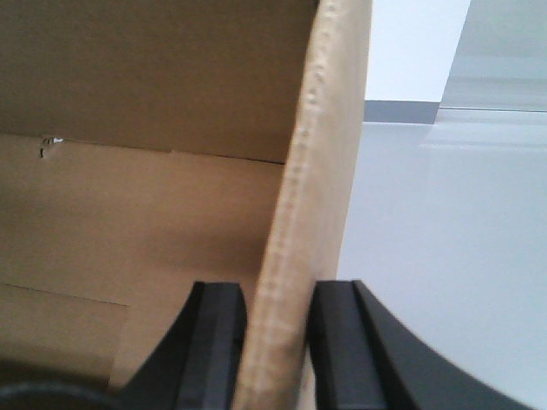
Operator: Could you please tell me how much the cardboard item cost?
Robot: I can't tell its price from the photo.
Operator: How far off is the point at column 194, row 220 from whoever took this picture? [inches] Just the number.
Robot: 13.1
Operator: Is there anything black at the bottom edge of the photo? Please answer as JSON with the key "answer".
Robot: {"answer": "yes"}
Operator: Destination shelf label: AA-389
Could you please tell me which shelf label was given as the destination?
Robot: Shelf label AA-389
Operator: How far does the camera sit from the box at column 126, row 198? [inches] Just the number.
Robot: 13.5
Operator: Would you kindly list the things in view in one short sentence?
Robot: I can see a brown cardboard box, two black gripper fingers and a pale, smooth surface.
